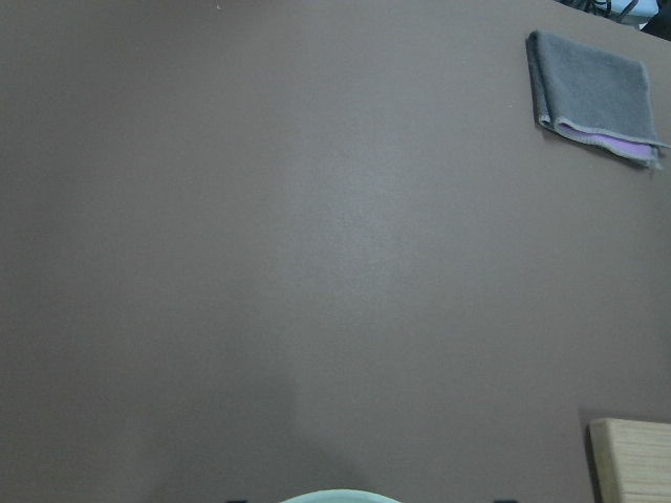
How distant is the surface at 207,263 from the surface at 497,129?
0.262m
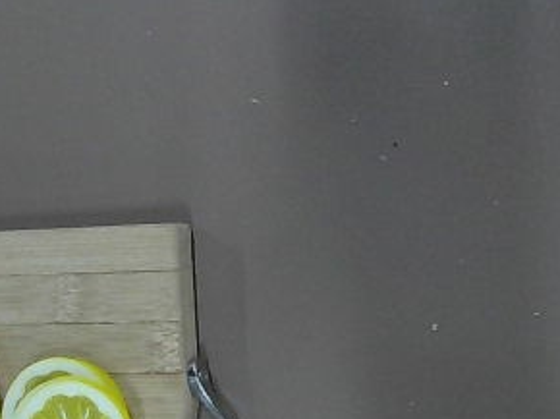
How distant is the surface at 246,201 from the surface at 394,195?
0.068m
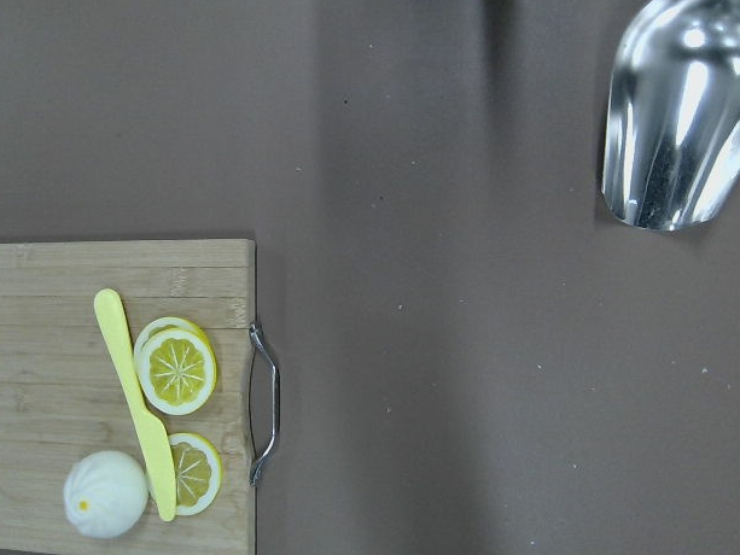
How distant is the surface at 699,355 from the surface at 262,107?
0.349m
